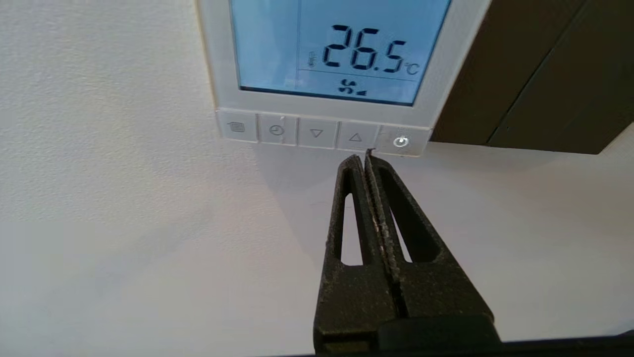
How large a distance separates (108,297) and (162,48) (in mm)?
284

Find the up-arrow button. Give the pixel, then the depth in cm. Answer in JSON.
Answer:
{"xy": [355, 138], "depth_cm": 13.6}

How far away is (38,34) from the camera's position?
130 mm

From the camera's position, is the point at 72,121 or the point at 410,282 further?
the point at 72,121

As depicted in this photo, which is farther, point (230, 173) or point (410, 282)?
point (230, 173)

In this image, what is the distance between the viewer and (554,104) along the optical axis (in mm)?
129

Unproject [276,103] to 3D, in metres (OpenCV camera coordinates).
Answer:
(-0.017, -0.030, 0.125)

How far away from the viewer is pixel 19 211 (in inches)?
8.50

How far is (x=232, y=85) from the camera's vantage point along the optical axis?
0.119 m

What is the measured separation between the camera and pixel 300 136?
0.137 m

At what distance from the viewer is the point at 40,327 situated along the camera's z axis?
0.359 metres

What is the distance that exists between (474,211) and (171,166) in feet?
0.618

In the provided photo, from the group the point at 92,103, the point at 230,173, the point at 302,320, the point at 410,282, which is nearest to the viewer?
the point at 410,282

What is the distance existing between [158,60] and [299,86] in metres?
0.064

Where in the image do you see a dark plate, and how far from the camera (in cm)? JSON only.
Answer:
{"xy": [534, 74], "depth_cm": 11.9}

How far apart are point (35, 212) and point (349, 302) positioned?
0.246m

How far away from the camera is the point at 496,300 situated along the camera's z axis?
306mm

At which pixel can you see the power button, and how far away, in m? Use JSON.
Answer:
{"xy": [400, 142], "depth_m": 0.137}

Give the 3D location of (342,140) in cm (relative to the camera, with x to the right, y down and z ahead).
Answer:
(1.0, -1.7, 13.8)

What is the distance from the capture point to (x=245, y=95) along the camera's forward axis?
12.3cm
